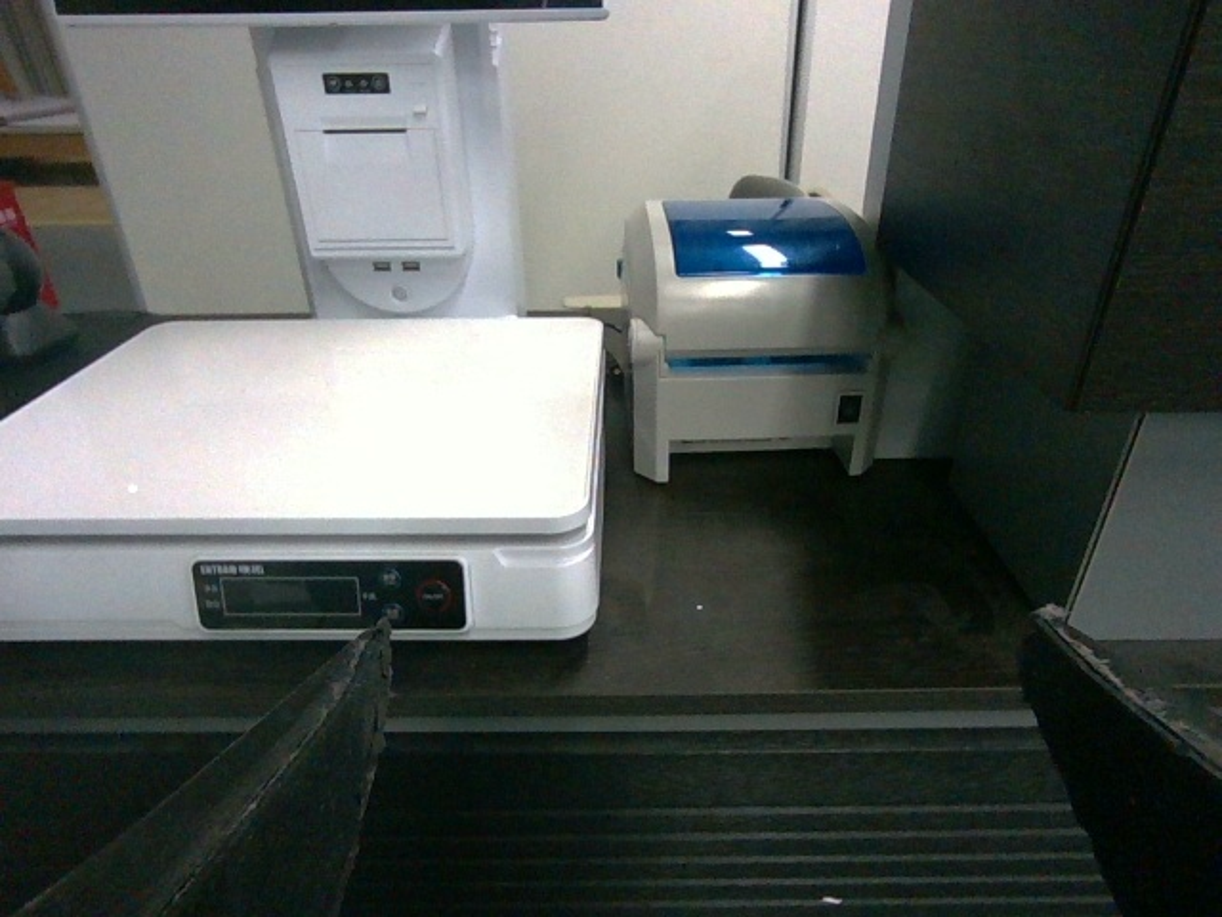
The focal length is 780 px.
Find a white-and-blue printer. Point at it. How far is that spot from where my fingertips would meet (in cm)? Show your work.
Where the fingertips would meet: at (694, 650), depth: about 10.1 cm
White-and-blue printer: at (757, 297), depth: about 49.3 cm
Forward = object depth - fingertip depth = 49.3 - 10.1 = 39.2 cm
Right of the fingertips: about 7.5 cm
Down from the fingertips: about -13.7 cm
Distance = sqrt(forward^2 + right^2 + down^2) = sqrt(39.2^2 + 7.5^2 + (-13.7)^2) = 42.2 cm
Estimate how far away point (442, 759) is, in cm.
39.8
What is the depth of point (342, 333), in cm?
57.6
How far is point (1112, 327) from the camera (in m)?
0.272
